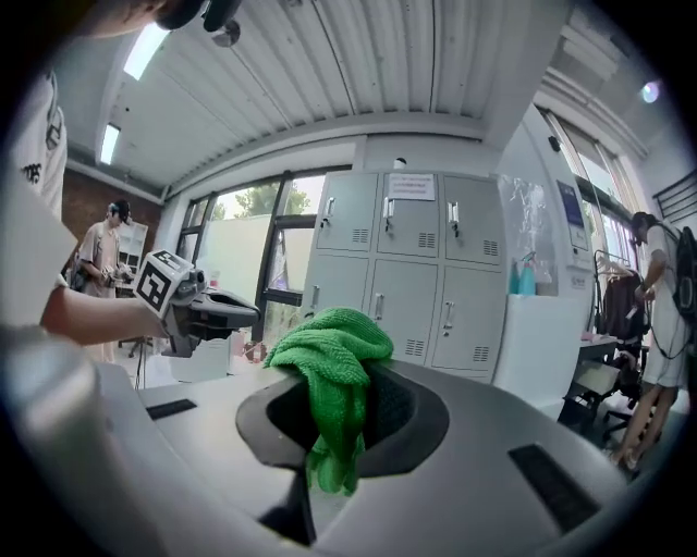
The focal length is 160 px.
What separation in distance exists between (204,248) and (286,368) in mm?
3236

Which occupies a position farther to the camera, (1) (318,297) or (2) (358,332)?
(1) (318,297)

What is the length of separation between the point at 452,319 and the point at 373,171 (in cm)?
78.7

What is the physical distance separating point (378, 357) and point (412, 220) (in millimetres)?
703

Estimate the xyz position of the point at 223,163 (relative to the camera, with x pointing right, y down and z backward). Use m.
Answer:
(-1.758, -1.578, -1.700)

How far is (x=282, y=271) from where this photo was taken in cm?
172.4

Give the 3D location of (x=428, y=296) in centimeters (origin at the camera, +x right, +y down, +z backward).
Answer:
(32.2, 8.3, -62.8)

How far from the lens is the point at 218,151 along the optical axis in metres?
1.657

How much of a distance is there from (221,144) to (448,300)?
118.44 inches

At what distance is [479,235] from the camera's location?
23.33 inches

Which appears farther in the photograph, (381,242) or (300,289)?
(300,289)

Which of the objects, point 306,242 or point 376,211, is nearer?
point 376,211

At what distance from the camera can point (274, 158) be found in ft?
5.089

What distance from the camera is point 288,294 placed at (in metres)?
1.615

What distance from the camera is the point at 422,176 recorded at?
682 millimetres

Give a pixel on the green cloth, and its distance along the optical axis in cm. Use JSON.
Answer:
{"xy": [330, 355], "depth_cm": 8.0}

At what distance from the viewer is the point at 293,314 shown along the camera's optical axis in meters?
1.599

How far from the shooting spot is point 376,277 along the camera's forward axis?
693mm
